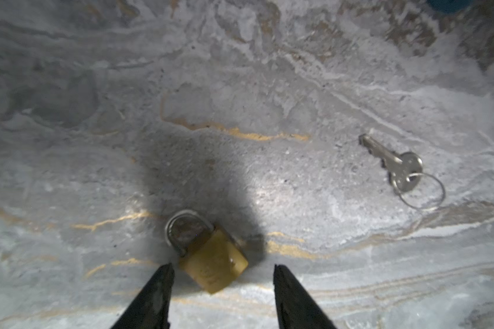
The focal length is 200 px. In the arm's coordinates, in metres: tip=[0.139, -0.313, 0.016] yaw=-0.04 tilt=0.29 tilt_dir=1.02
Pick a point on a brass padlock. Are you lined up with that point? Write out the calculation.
Brass padlock: pixel (214, 260)
Going straight down, the gripper lands at: (222, 278)
Offset right in the picture ≈ -0.003 m
Offset up in the picture ≈ 0.010 m
Picture right, in the arm's axes = (cos(yaw), sin(yaw)) = (cos(-0.04), sin(-0.04)) = (0.999, -0.040)
Picture up, in the arm's axes = (-sin(yaw), cos(yaw)) = (0.040, 0.999)
Move = offset right × picture right + offset up × picture up = -0.003 × (0.999, -0.040) + 0.010 × (0.040, 0.999) = (-0.003, 0.010) m
Goal = tip + move = (0.139, -0.313) + (-0.003, 0.010) = (0.136, -0.303) m
Distance to move = √((-0.003)² + 0.010²) = 0.010 m
Lined up (within 0.02 m)? 0.010 < 0.02, so yes
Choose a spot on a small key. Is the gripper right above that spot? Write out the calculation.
Small key: pixel (401, 165)
Going straight down, the gripper lands at: (222, 278)
Offset right in the picture ≈ 0.095 m
Offset up in the picture ≈ 0.047 m
Picture right, in the arm's axes = (cos(yaw), sin(yaw)) = (cos(-0.04), sin(-0.04)) = (0.999, -0.040)
Picture up, in the arm's axes = (-sin(yaw), cos(yaw)) = (0.040, 0.999)
Move = offset right × picture right + offset up × picture up = 0.095 × (0.999, -0.040) + 0.047 × (0.040, 0.999) = (0.097, 0.043) m
Goal = tip + move = (0.139, -0.313) + (0.097, 0.043) = (0.236, -0.270) m
Distance to move = √(0.097² + 0.043²) = 0.106 m
Lined up (within 0.02 m)? 0.106 ≥ 0.02, so no
